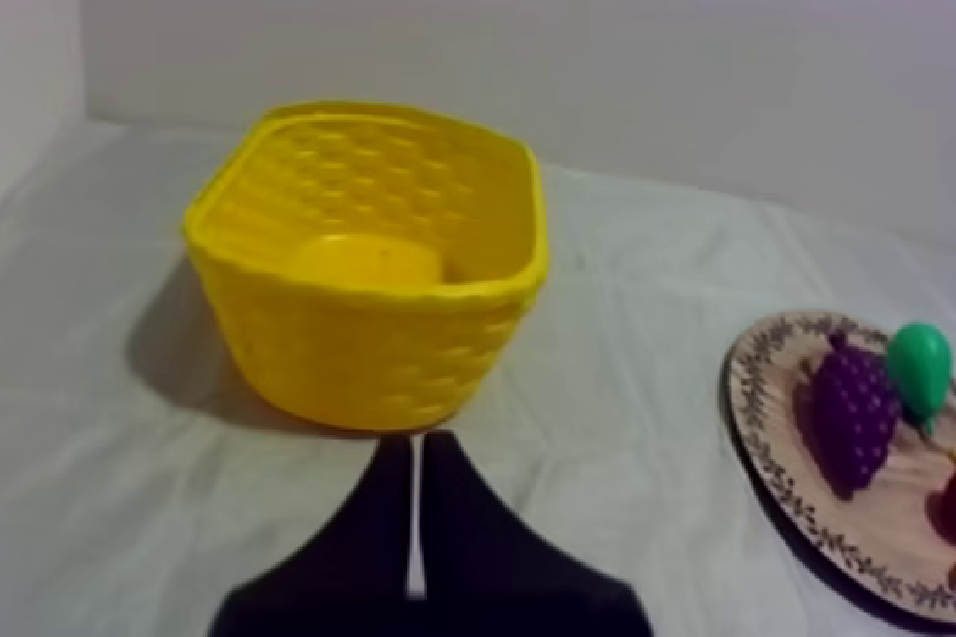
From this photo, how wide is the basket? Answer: roughly 182 millimetres
